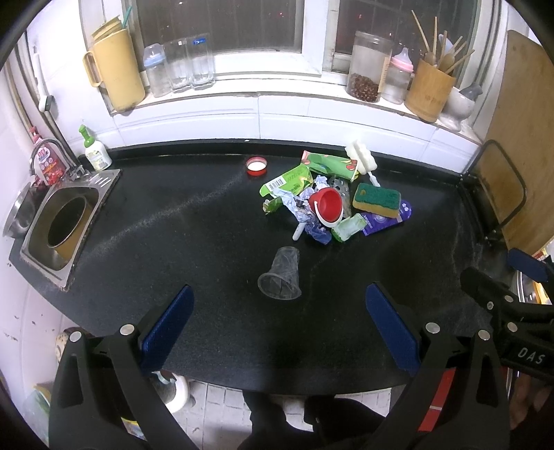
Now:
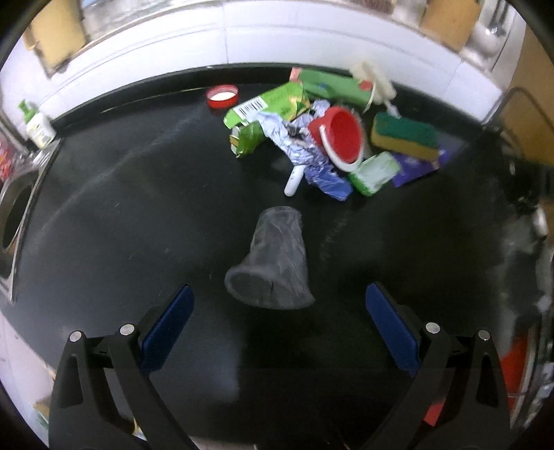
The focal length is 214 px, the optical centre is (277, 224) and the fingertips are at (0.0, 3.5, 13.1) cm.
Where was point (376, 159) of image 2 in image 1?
[352, 218]
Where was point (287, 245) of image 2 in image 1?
[290, 267]
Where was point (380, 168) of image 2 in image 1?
[355, 224]
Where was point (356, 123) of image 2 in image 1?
[339, 196]
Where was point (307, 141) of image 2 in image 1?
[307, 209]
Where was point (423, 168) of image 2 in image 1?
[389, 222]
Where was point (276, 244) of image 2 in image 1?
[285, 266]
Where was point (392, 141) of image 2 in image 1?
[365, 205]
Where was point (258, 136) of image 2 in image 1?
[279, 204]
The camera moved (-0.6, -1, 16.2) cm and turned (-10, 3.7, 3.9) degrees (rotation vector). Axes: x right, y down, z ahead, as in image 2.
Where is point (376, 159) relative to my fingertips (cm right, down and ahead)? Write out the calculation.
In image 1: (352, 218)
Lens distortion: too large to triangulate
Depth ≈ 22.8 cm
Right of the camera ≈ 11.9 cm
Down from the camera ≈ -7.9 cm
Offset = (right, down, depth) − fingertips = (11.9, -7.9, 22.8) − (0.0, 3.5, 13.1) = (11.9, -11.4, 9.7) cm
If I closed now, would that point be between the fingertips? no
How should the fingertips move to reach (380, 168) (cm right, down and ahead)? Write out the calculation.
In image 1: (355, 224)
Lens distortion: too large to triangulate
Depth ≈ 22.0 cm
Right of the camera ≈ 11.9 cm
Down from the camera ≈ -6.5 cm
Offset = (right, down, depth) − fingertips = (11.9, -6.5, 22.0) − (0.0, 3.5, 13.1) = (11.9, -10.0, 8.9) cm
If I closed now, would that point be between the fingertips? no
